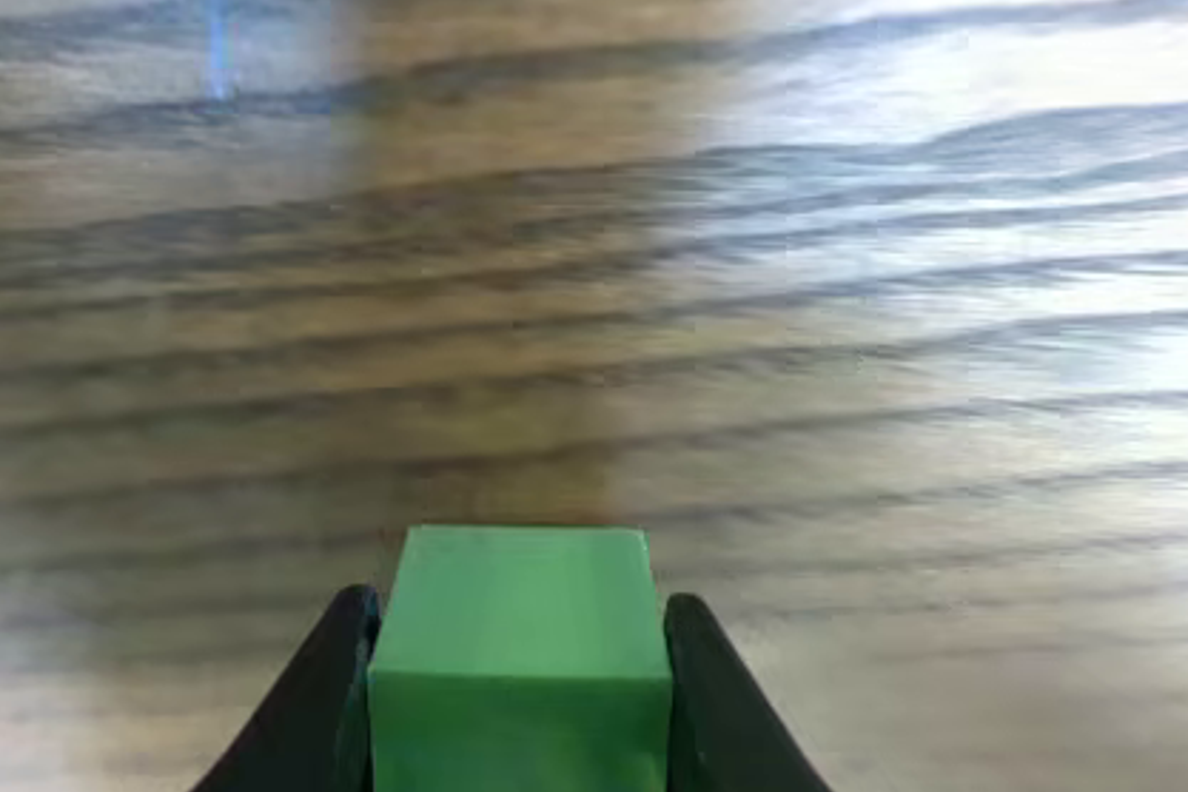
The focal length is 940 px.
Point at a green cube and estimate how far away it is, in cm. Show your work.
Pixel: (522, 668)
Edge pixels: (371, 696), (670, 696)
Span in the image = 670 - 371 = 299 px
Real span ≈ 2.5 cm
Depth = focal length × real span / span in the image = 940 × 2.5 / 299 = 7.9 cm
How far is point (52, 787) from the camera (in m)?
0.12
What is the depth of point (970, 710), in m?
0.13
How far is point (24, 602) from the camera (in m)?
0.11
